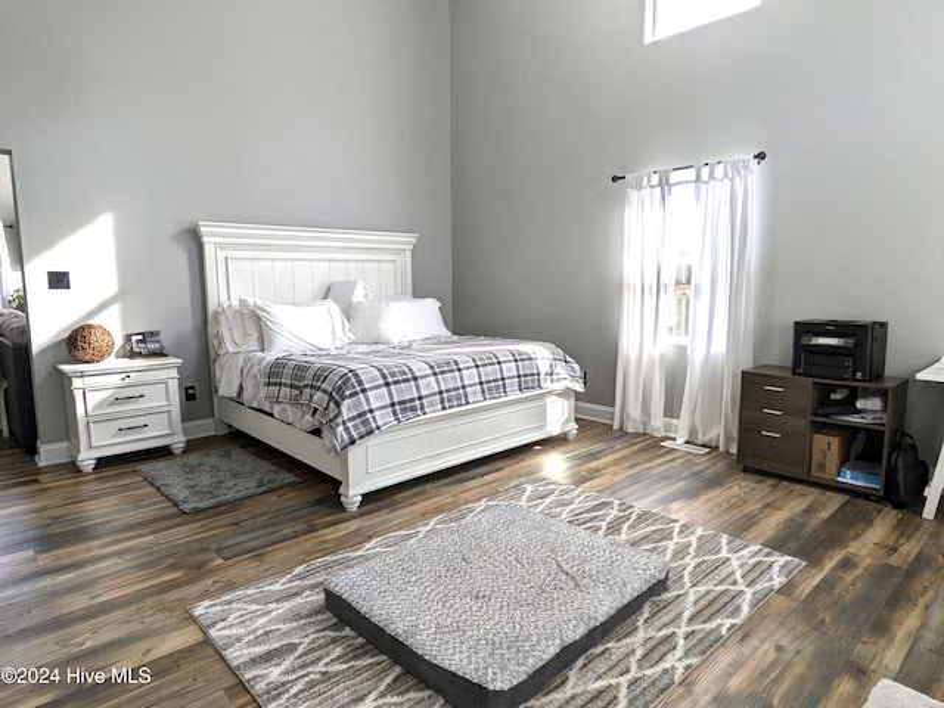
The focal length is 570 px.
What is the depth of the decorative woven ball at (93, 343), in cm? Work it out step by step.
Endpoints: (65, 344), (115, 344)
True size ≈ 31.0 cm
Apparent size = 115 - 65 = 50 px
Distance from the camera = focal length · true size / apparent size = 570 · 31.0 / 50 = 353.4 cm
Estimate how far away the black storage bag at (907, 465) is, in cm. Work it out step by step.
Endpoints: (906, 432), (896, 508)
True size ≈ 38.5 cm
Apparent size = √((906 - 896)² + (508 - 432)²) = 77 px
Distance from the camera = focal length · true size / apparent size = 570 · 38.5 / 77 = 285.0 cm
